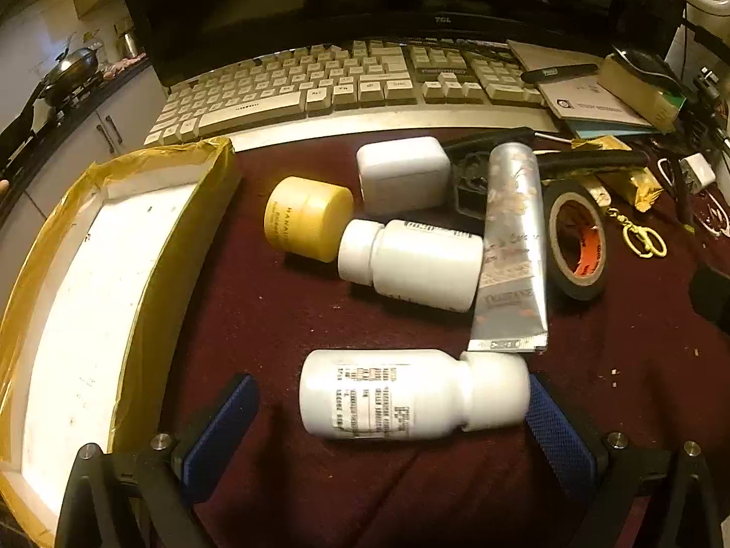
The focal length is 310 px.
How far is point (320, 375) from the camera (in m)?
0.098
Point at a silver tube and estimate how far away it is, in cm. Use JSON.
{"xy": [515, 250], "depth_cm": 10.8}
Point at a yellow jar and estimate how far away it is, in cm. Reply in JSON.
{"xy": [305, 217], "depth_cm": 13.6}
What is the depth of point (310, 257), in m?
0.164
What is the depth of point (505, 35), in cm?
25.6
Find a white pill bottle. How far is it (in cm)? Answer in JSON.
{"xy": [404, 394], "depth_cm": 9.6}
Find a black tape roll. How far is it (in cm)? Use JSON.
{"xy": [578, 240], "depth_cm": 16.2}
